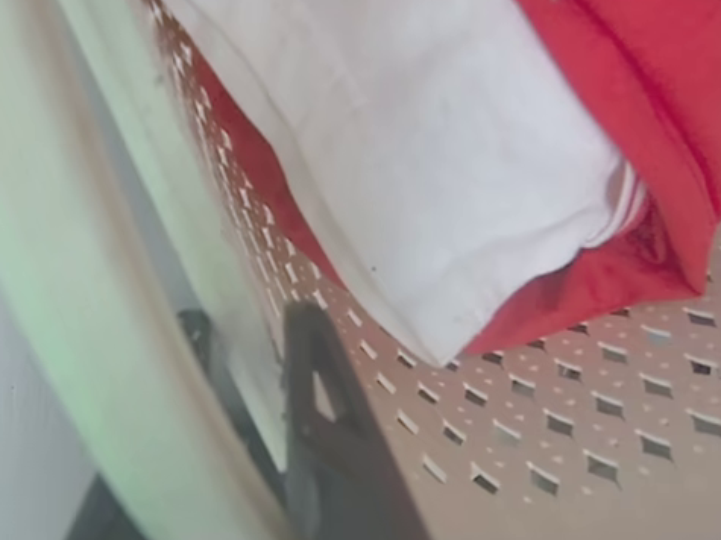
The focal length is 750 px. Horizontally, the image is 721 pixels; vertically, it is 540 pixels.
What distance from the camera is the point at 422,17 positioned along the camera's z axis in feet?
0.55

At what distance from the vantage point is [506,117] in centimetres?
17.4

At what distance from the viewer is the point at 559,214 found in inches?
7.17

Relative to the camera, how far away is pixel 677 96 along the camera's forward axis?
17.5 cm

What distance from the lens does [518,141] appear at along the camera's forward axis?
0.18 metres
